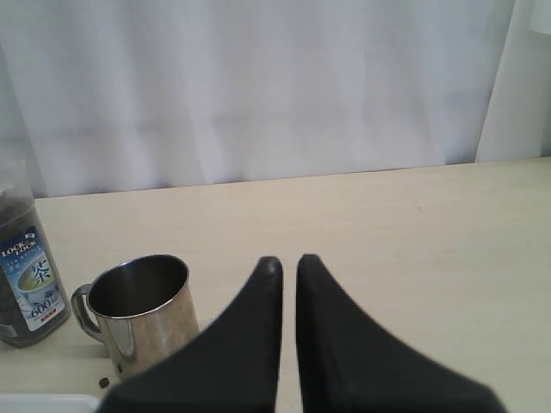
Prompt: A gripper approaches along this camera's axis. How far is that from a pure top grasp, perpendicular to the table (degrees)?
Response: 62

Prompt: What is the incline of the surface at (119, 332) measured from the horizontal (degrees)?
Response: 85

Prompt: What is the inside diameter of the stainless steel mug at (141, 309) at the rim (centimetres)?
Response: 8

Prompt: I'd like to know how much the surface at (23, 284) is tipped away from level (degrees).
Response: 88

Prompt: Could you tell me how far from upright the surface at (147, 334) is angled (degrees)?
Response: 3

